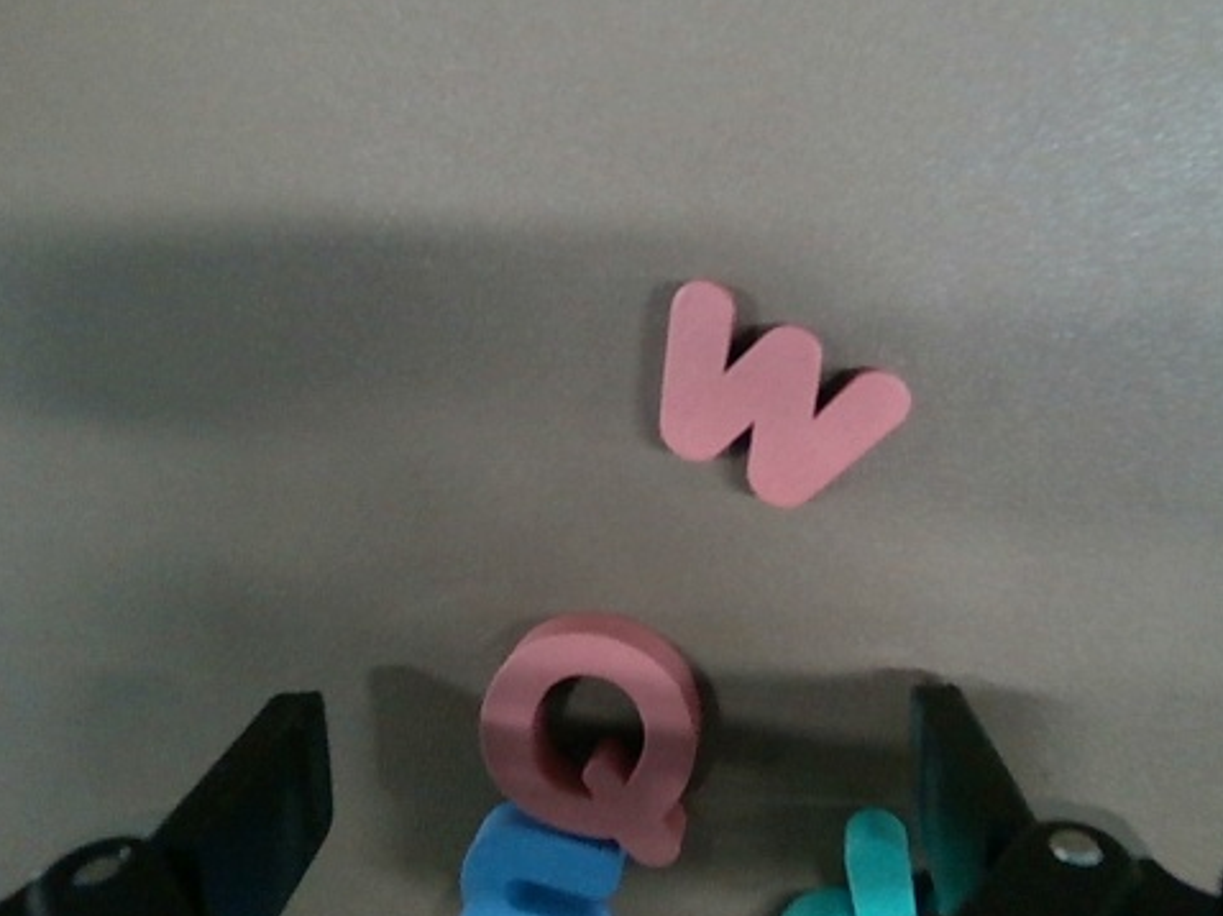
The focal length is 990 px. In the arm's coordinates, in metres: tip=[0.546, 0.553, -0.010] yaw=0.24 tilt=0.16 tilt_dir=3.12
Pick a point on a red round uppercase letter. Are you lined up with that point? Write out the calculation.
Red round uppercase letter: pixel (615, 799)
Spot straight below the gripper: (621, 702)
Error right in the picture ≈ 0.002 m
Error up in the picture ≈ -0.008 m
Picture right, in the arm's axes = (cos(yaw), sin(yaw)) = (cos(0.24), sin(0.24)) = (0.971, 0.238)
Picture up, in the arm's axes = (-sin(yaw), cos(yaw)) = (-0.238, 0.971)
Move = error right × picture right + error up × picture up = 0.002 × (0.971, 0.238) + (-0.008) × (-0.238, 0.971) = (0.004, -0.007) m
Goal = tip + move = (0.546, 0.553) + (0.004, -0.007) = (0.550, 0.546) m
Length of the move = √(0.004² + (-0.007)²) = 0.008 m
Lined up (within 0.02 m)? 0.008 < 0.02, so yes
